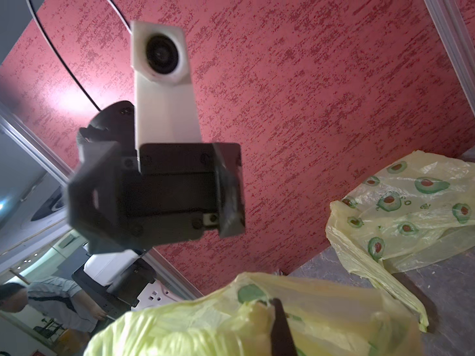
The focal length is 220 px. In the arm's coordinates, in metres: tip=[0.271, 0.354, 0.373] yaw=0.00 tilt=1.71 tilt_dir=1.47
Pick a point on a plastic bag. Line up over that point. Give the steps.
Plastic bag: at (190, 343)
Spot straight below the gripper: below the picture
Gap right in the picture ≈ -0.006 m
Gap up in the picture ≈ -0.029 m (as if seen from straight overhead; perspective puts the point's pixel above the landing spot)
Picture right, in the arm's axes = (cos(yaw), sin(yaw)) = (cos(0.00), sin(0.00)) = (1.000, 0.000)
Picture up, in the arm's axes = (-sin(yaw), cos(yaw)) = (0.000, 1.000)
Move = gap right · picture right + gap up · picture up = -0.006 · (1.000, 0.000) + (-0.029) · (0.000, 1.000) = (-0.006, -0.029) m
New position = tip + move = (0.271, 0.354) + (-0.006, -0.029) = (0.265, 0.325) m
Length of the move = √((-0.006)² + (-0.029)²) = 0.030 m
Lined up already (within 0.02 m)? 0.030 ≥ 0.02, so no
